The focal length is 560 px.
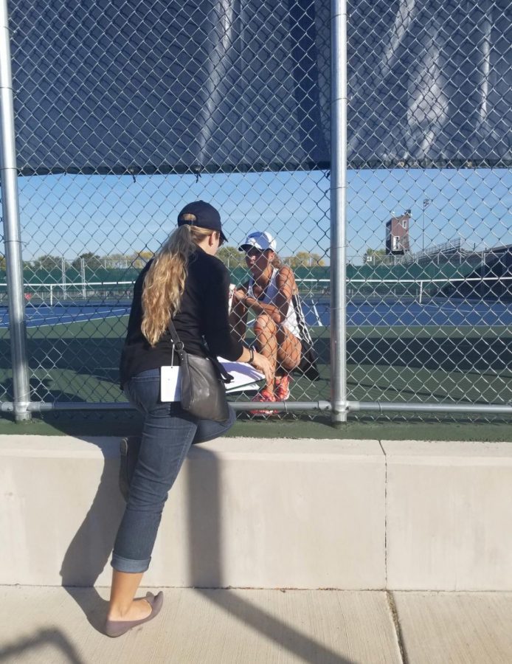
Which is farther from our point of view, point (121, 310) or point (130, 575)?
point (121, 310)

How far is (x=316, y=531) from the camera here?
271 centimetres

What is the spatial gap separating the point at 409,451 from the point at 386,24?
7.47ft

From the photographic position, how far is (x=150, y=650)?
91.1 inches

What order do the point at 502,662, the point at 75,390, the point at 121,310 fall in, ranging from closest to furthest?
the point at 502,662, the point at 75,390, the point at 121,310

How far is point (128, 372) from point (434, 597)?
179 centimetres

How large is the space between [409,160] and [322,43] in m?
0.80

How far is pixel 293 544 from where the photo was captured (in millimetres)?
2721

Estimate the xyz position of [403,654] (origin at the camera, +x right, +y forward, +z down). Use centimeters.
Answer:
(60, 227, 131)

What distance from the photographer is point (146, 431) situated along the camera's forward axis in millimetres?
2412

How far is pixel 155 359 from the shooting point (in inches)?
92.7

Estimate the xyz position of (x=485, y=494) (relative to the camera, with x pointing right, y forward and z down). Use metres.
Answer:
(1.09, 2.64, 0.77)

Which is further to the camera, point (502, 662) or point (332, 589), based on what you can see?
point (332, 589)

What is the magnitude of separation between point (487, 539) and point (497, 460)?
0.38 meters

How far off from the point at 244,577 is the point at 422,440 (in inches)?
45.3

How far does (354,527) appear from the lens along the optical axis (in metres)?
2.69

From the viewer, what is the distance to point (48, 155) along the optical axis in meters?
3.36

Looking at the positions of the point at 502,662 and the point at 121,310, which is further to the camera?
the point at 121,310

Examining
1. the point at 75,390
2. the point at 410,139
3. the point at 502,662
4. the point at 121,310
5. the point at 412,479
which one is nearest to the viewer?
the point at 502,662

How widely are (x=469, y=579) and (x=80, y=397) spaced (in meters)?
3.05

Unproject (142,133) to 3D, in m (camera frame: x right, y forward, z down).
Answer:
(-0.67, 3.27, -1.17)

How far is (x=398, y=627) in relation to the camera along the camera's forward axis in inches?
95.8

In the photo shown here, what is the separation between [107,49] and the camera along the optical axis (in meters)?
3.21
